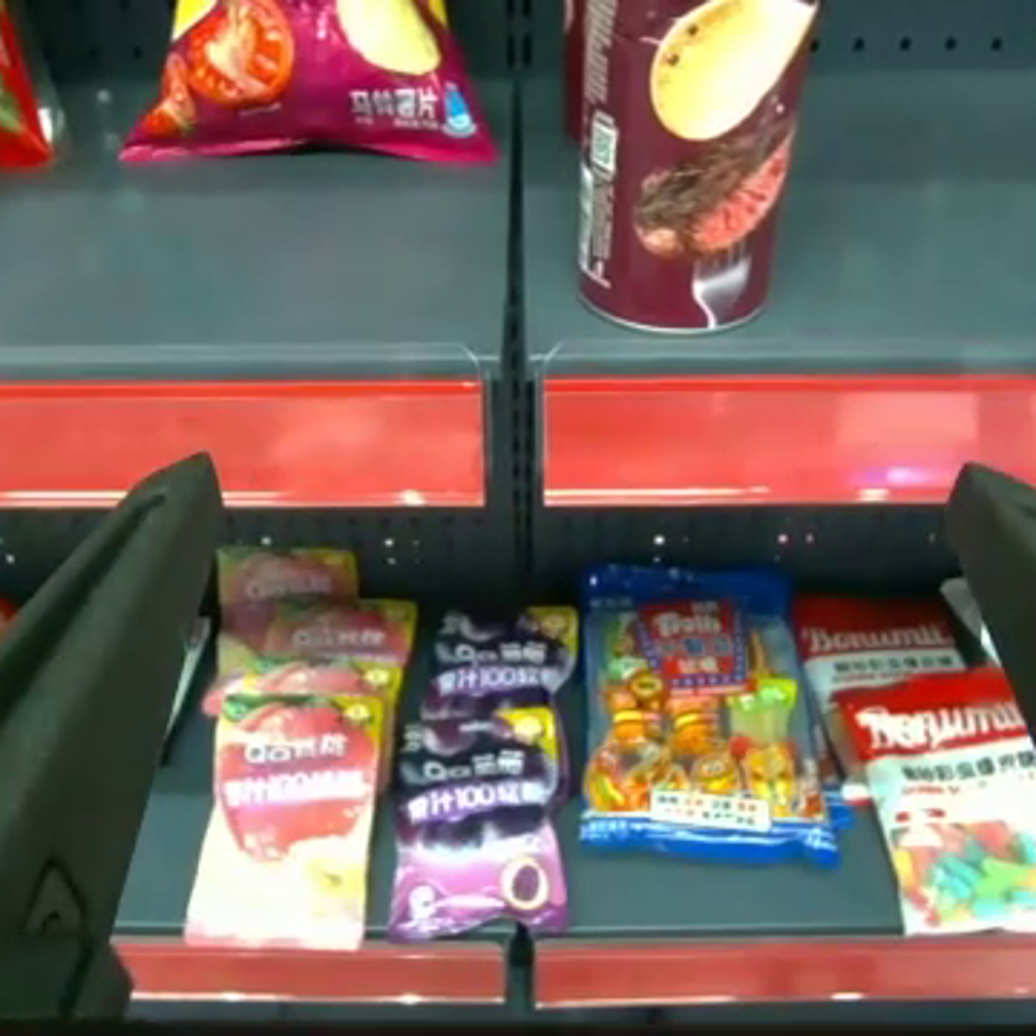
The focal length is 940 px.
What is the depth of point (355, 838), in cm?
57.8
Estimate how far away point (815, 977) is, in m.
0.569
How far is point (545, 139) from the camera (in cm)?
42.6
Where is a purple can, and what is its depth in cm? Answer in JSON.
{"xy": [680, 156], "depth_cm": 26.3}
